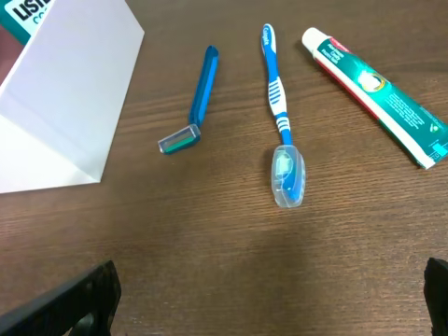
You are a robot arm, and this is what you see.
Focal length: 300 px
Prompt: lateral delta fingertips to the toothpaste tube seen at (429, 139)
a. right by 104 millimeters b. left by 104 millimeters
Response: a. right by 104 millimeters

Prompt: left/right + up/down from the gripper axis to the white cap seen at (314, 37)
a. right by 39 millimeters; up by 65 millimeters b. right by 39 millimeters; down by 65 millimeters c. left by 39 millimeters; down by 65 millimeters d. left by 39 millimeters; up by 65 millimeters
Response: a. right by 39 millimeters; up by 65 millimeters

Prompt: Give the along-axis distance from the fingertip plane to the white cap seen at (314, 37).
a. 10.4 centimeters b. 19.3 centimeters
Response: b. 19.3 centimeters

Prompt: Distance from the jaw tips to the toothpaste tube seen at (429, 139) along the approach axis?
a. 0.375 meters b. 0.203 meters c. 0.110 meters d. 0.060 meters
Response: c. 0.110 meters

